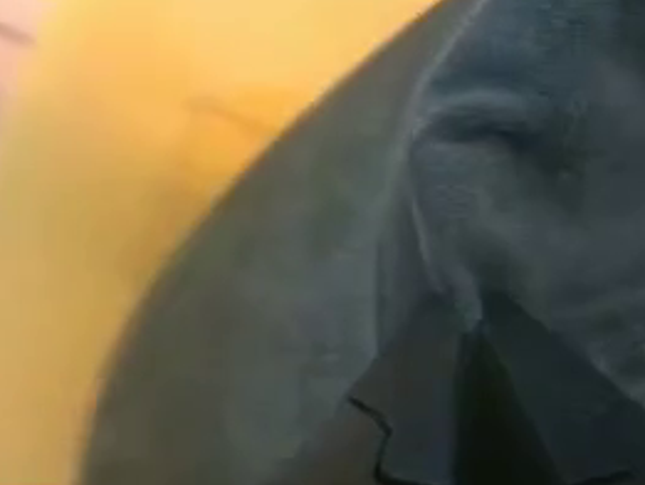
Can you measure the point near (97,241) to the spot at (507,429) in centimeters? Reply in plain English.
Straight-line distance, the point near (97,241) to the spot at (507,429): 14.3 cm.
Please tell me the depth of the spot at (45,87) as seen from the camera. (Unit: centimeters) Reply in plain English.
Looking through the camera, the spot at (45,87) is about 21.6 cm away.
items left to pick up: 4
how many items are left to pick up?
there are 4 items left to pick up.
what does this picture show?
it's a blurry close-up of dark grey-blue material that looks like fabric against a yellow-orange background, with dark gripper fingers at the bottom.
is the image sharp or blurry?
it's quite blurry, with soft edges and little fine detail.
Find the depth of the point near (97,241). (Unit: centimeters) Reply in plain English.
From the lens, the point near (97,241) is about 20.0 cm away.
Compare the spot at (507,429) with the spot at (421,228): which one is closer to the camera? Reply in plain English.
Measured from the camera, the closer of the spot at (507,429) and the spot at (421,228) is the spot at (507,429).
